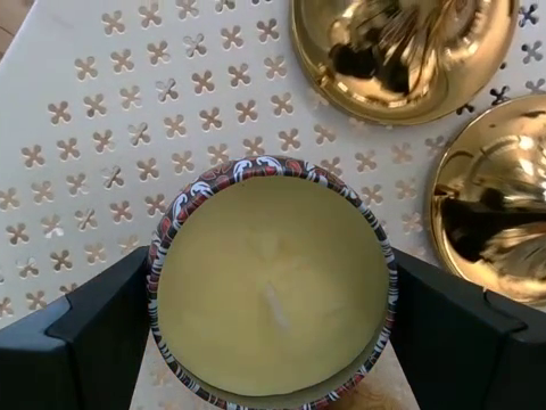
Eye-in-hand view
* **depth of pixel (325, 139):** 4.7 inches
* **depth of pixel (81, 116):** 4.3 inches
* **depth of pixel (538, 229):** 4.5 inches
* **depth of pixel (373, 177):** 4.8 inches
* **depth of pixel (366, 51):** 4.3 inches
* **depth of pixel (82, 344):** 2.3 inches
